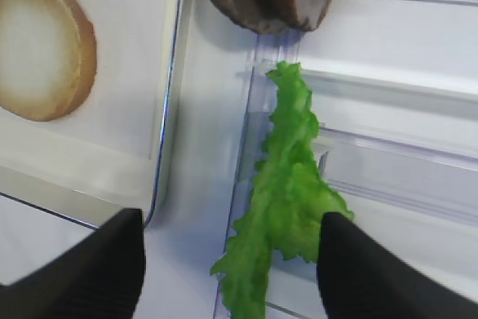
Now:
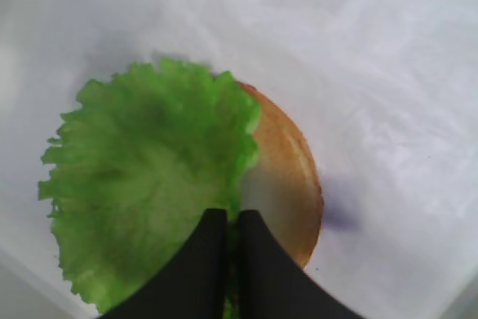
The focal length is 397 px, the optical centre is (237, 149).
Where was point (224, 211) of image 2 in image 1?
on the gripper
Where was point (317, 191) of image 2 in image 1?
[78, 14]
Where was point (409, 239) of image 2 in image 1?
[138, 22]
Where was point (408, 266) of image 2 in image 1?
[144, 38]
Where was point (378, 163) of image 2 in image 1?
out of view
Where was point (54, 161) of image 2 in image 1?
out of view
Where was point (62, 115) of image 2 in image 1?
out of view
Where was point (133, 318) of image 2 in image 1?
on the gripper
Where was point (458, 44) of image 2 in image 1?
out of view
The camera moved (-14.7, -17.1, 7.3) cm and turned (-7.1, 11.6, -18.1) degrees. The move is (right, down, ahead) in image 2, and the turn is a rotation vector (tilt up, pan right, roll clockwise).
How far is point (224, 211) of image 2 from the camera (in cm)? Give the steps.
Same point in image 1: it moves with the camera, so can't triangulate
Depth by eye: about 11.6 cm
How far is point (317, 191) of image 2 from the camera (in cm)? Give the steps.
Same point in image 1: (78, 14)
Lens distortion: small
With the camera's turn undone = (78, 14) rotated by (7.1, -11.6, 18.1) degrees = (32, -126)
Disparity in y = -126 - 191 = -317 px
Pixels from centre = -126 - 149 = -275 px
Depth = (focal length * move down - pixels from centre * move ahead) / disparity = (397 * (-17.1) - (-275) * 7.3) / (-317) = (-6788.7 - (-2007.5)) / (-317) = -4781.2 / (-317) = 15.1 cm
